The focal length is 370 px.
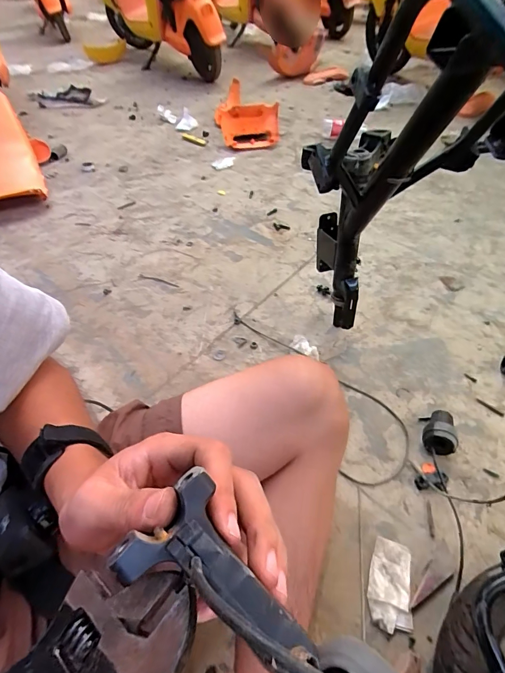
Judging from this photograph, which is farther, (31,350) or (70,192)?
(70,192)

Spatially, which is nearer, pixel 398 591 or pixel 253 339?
pixel 398 591

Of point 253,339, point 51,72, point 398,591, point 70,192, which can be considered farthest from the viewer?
point 51,72

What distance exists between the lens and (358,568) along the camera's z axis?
1.686 feet

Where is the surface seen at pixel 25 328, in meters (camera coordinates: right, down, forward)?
(-0.189, -0.006, 0.311)

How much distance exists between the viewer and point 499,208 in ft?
3.943

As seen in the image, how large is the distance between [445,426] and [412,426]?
0.069 m

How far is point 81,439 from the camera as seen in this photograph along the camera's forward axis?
0.284 metres

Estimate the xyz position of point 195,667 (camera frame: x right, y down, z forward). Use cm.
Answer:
(-6.8, 39.9, 44.9)

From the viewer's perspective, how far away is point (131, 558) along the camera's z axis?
0.475 ft

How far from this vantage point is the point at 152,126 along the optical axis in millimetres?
1491

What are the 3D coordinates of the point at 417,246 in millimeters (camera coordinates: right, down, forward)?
(456, -249, 1029)

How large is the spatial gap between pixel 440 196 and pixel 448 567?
3.629 ft

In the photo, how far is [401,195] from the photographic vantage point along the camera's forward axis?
3.874 feet

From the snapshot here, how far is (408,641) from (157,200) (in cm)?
118.8

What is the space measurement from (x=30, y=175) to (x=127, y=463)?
1.369 m

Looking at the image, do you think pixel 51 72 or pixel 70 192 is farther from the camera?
pixel 51 72

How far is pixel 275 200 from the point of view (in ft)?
3.827

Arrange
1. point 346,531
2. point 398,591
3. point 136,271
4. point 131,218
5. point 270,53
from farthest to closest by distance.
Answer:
point 270,53 > point 131,218 > point 136,271 > point 346,531 > point 398,591

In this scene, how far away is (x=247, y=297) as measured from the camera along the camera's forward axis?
2.936 feet

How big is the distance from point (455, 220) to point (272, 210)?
534mm

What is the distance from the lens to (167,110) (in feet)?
5.104

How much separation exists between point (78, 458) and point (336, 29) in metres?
2.401
